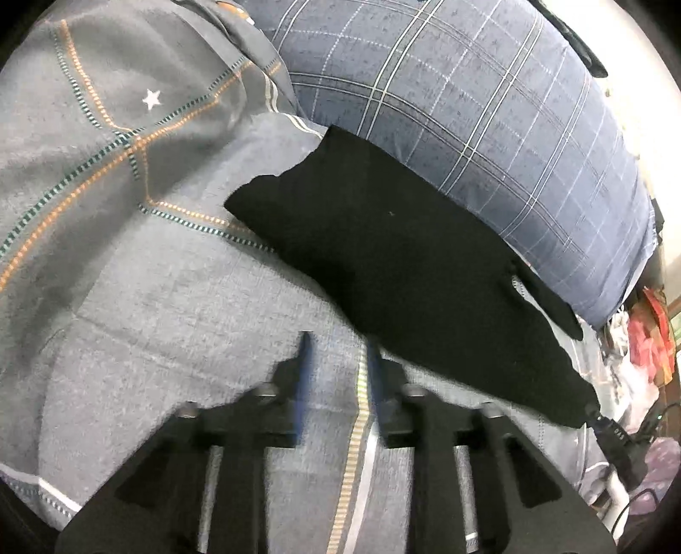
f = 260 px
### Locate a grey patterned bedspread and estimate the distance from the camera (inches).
(149, 277), 5 inches

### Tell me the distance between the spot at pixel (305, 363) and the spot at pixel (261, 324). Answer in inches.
2

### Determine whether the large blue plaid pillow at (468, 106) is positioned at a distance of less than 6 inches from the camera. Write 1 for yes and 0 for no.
0

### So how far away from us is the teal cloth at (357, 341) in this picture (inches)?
not visible

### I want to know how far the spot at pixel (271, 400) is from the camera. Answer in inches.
3

